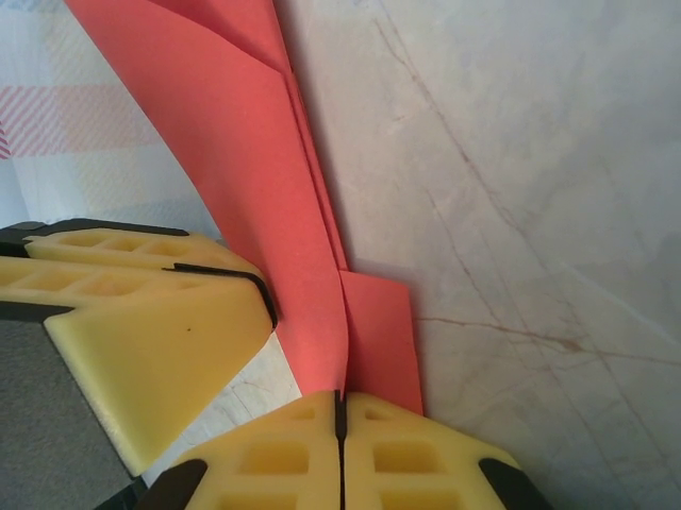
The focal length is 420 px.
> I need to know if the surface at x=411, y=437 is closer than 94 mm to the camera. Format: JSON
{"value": true}
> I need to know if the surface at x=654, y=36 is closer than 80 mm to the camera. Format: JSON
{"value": true}
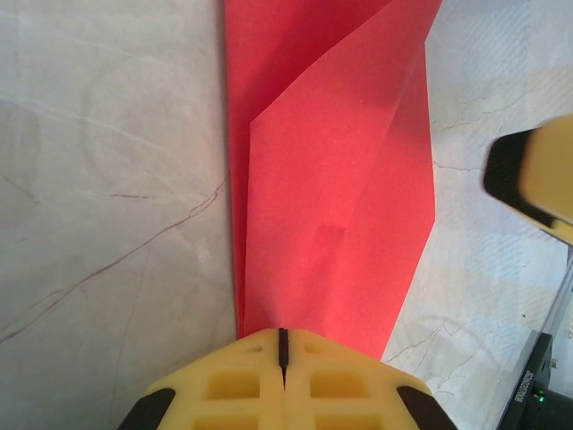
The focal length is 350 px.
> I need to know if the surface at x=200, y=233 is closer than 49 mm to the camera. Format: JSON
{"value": false}
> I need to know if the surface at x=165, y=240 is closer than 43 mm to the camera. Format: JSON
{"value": false}
